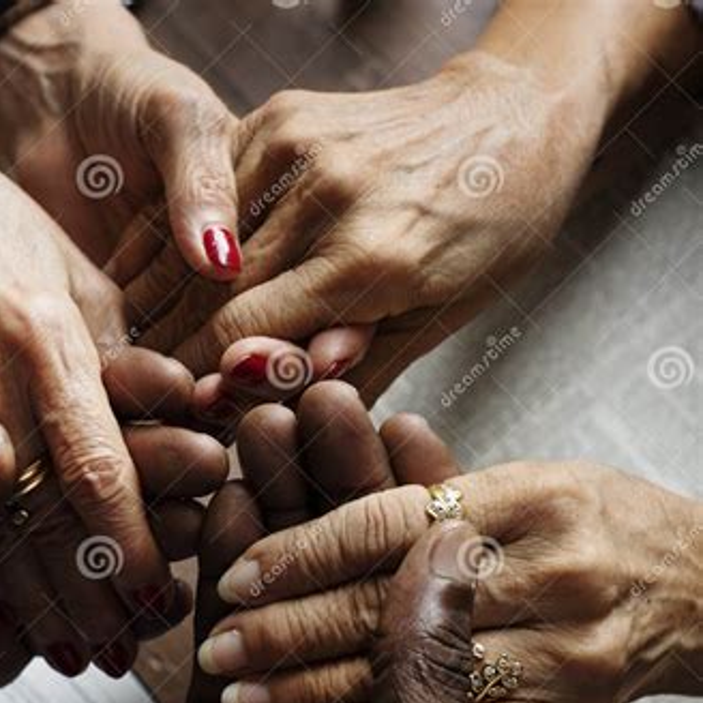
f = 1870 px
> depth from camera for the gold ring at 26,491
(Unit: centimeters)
51.4
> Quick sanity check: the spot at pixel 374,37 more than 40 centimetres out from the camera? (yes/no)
Yes.
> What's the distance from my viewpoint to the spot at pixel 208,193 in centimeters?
52.8
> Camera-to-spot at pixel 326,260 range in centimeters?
52.4
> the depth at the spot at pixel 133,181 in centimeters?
56.7
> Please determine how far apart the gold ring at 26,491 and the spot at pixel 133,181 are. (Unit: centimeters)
11.1
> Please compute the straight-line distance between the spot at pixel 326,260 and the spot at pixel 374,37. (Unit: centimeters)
12.1
